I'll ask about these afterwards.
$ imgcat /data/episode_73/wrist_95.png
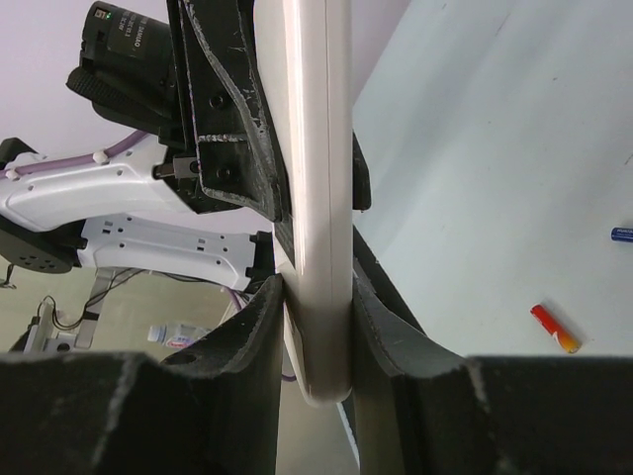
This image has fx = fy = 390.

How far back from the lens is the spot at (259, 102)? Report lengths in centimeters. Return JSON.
{"result_cm": 12.0}
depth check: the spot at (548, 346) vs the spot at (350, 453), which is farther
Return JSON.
{"result": "spot at (350, 453)"}
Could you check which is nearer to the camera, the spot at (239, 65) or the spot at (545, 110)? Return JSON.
{"result": "spot at (239, 65)"}
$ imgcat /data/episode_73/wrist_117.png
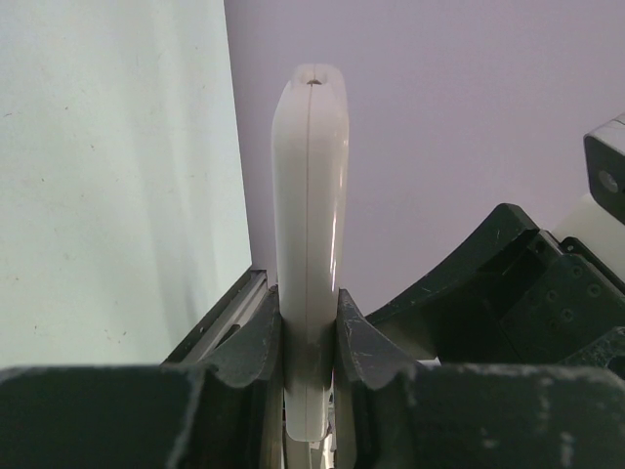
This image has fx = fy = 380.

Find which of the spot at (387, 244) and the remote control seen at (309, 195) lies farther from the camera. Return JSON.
{"result": "spot at (387, 244)"}
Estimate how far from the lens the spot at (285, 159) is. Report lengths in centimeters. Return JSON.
{"result_cm": 9.0}
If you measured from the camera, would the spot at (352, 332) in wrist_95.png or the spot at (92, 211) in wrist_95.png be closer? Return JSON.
{"result": "spot at (352, 332) in wrist_95.png"}
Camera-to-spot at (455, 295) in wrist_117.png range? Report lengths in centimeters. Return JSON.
{"result_cm": 19.6}
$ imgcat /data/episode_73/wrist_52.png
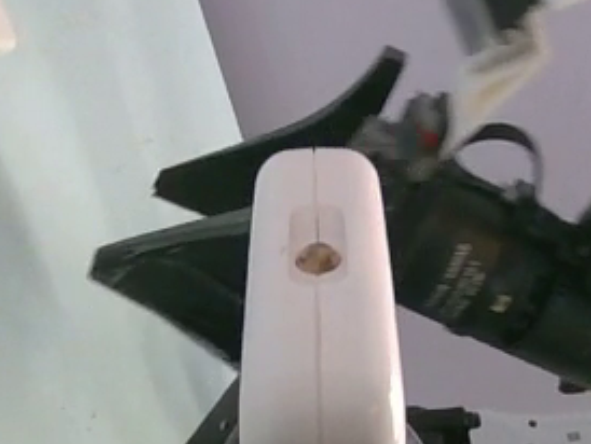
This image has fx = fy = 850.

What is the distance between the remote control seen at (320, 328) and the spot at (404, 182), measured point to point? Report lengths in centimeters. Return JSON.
{"result_cm": 18.9}
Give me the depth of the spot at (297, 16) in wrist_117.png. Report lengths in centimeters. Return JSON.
{"result_cm": 66.1}
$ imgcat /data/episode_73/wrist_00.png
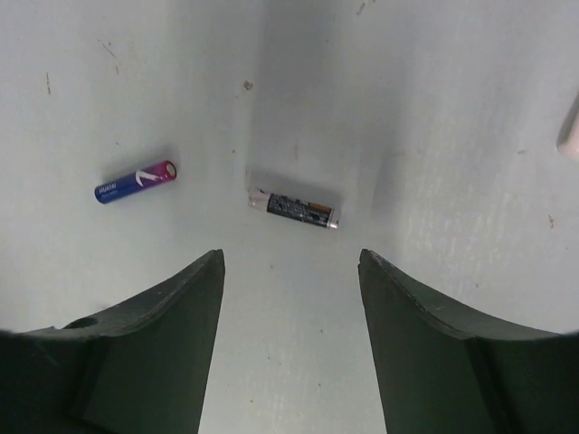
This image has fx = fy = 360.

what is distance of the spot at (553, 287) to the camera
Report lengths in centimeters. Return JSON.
{"result_cm": 15.5}
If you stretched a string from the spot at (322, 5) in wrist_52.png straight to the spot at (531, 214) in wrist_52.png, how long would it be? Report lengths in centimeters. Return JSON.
{"result_cm": 53.3}
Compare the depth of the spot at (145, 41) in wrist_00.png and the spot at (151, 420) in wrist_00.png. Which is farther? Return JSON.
{"result": "spot at (145, 41) in wrist_00.png"}
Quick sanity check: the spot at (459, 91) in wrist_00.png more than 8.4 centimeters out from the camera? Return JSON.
{"result": true}
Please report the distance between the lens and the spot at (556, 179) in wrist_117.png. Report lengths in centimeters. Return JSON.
{"result_cm": 64.9}
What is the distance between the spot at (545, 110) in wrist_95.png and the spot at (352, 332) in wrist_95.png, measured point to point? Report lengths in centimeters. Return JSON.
{"result_cm": 35.5}
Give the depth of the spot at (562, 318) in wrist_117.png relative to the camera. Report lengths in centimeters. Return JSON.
{"result_cm": 15.9}
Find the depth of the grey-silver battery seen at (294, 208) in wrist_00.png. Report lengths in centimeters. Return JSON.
{"result_cm": 16.3}
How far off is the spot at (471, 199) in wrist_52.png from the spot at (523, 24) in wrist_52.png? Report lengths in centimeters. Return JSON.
{"result_cm": 6.1}
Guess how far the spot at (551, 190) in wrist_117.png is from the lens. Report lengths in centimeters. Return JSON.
{"result_cm": 65.5}
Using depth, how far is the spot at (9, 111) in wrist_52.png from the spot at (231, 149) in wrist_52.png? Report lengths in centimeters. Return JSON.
{"result_cm": 11.7}
